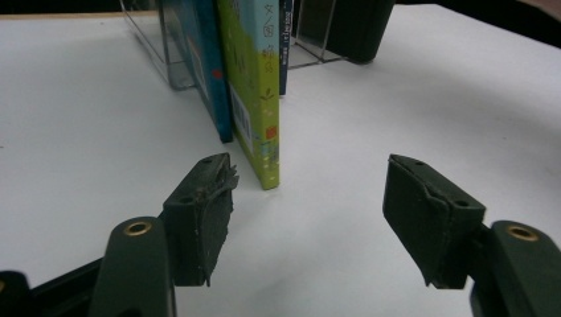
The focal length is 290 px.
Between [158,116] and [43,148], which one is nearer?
[43,148]

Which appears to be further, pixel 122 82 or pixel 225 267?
pixel 122 82

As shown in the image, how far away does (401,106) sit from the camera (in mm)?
264

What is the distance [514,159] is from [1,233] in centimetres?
32.9

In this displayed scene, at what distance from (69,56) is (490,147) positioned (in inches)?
14.52

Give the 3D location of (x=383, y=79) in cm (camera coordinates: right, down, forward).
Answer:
(10.6, -8.3, 29.9)

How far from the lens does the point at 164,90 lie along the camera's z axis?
9.12 inches

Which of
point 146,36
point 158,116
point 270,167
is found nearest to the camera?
point 270,167

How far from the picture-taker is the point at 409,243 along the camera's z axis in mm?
85

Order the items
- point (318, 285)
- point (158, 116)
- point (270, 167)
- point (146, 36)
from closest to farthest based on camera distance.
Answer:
1. point (318, 285)
2. point (270, 167)
3. point (158, 116)
4. point (146, 36)

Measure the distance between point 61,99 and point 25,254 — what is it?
127mm

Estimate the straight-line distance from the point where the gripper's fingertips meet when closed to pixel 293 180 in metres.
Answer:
0.065

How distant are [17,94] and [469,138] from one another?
1.146 feet

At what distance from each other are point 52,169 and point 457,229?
0.193 metres

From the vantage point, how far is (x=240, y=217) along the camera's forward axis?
15.3 cm

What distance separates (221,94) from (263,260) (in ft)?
0.317

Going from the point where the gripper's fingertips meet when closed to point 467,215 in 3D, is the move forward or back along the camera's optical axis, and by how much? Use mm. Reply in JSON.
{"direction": "back", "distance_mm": 47}

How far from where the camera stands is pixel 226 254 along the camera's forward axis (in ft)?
0.449

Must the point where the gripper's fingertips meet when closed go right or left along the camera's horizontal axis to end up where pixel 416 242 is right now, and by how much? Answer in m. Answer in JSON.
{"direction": "right", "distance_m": 0.029}

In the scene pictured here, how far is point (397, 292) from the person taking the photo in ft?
0.441

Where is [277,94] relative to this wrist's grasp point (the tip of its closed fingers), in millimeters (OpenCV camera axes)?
(-11, -35, 10)

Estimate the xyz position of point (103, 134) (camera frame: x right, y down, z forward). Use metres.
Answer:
(-0.115, -0.016, 0.185)

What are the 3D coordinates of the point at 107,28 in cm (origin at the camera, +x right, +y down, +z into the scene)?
(-18.5, -14.0, 30.4)

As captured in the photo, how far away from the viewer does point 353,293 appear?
131 millimetres

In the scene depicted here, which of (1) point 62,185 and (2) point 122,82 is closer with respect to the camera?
(1) point 62,185

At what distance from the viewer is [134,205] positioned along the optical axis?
15.0cm

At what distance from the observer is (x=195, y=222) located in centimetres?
6.9
